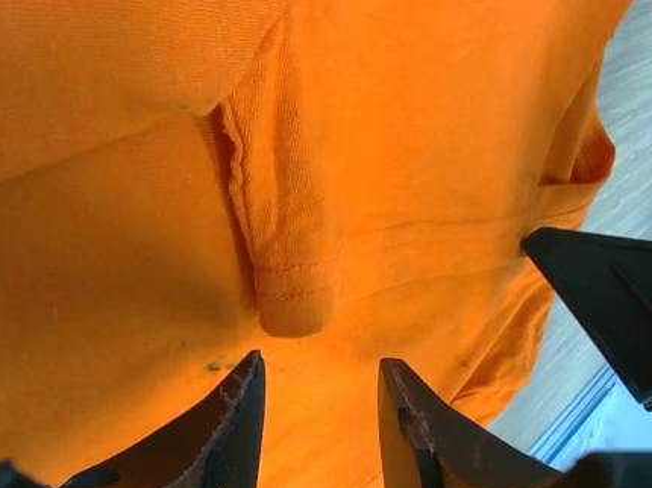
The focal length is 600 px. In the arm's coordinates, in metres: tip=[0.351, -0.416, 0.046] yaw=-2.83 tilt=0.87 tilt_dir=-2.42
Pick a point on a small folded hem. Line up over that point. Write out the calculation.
Small folded hem: at (291, 290)
Where the gripper would land: (277, 337)
Offset right in the picture ≈ 0.004 m
Offset up in the picture ≈ 0.013 m
Picture right, in the arm's axes = (cos(yaw), sin(yaw)) = (cos(-2.83), sin(-2.83)) = (-0.952, -0.307)
Picture up, in the arm's axes = (-sin(yaw), cos(yaw)) = (0.307, -0.952)
Move = offset right × picture right + offset up × picture up = 0.004 × (-0.952, -0.307) + 0.013 × (0.307, -0.952) = (0.000, -0.014) m
Goal = tip + move = (0.351, -0.416) + (0.000, -0.014) = (0.351, -0.430) m
Distance to move = √(0.000² + (-0.014)²) = 0.014 m
Already lined up (within 0.02 m)? 0.014 < 0.02, so yes
